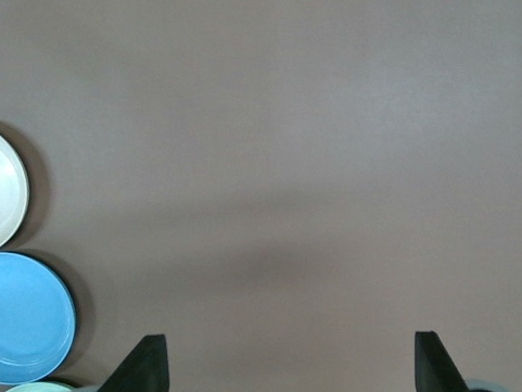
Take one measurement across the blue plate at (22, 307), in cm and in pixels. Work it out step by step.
True size ≈ 18.8 cm
Opposite edges: (23, 255), (23, 382)
Size in the image = 382 - 255 = 127 px
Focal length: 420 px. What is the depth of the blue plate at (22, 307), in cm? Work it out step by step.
Depth = focal length * true size / size in the image = 420 * 18.8 / 127 = 62.2 cm
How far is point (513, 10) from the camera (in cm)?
55.6
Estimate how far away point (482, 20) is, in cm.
55.9
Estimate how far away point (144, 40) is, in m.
0.58
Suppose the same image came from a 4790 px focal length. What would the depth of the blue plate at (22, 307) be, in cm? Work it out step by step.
Depth = focal length * true size / size in the image = 4790 * 18.8 / 127 = 709.1 cm
